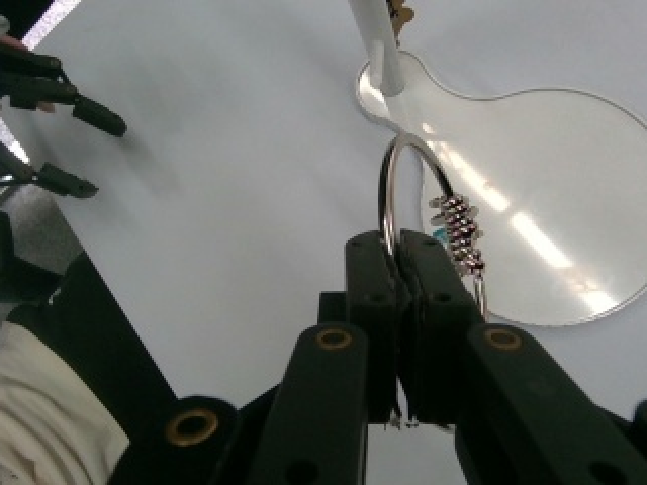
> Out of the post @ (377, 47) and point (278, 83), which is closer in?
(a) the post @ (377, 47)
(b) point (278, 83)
(a)
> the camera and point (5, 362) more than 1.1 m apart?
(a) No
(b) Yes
(a)
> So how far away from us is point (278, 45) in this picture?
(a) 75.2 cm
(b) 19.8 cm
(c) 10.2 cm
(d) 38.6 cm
(d)
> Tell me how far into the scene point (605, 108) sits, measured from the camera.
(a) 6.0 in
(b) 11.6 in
(b)
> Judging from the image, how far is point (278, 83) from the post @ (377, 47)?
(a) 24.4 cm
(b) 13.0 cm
(b)
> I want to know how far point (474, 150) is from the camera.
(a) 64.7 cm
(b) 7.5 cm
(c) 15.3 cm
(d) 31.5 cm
(d)
